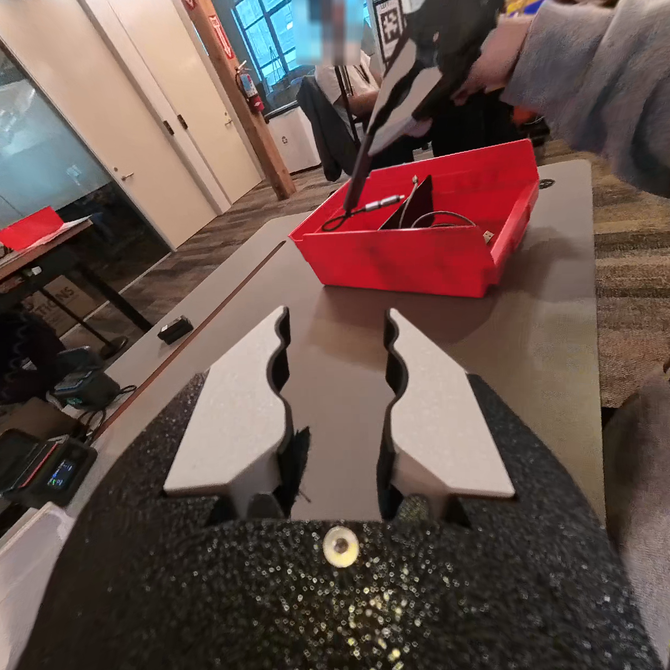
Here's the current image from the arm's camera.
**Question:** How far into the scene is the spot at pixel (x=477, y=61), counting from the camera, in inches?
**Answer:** 11.9 inches

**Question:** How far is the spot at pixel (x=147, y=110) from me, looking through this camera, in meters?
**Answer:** 3.627 meters

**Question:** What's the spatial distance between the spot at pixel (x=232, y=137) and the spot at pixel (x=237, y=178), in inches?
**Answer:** 22.5 inches

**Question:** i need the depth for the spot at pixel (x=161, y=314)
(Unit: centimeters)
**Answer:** 256.7 centimeters

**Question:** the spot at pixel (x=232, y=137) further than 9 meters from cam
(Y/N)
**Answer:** N

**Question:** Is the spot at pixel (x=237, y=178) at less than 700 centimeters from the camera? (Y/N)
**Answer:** Y

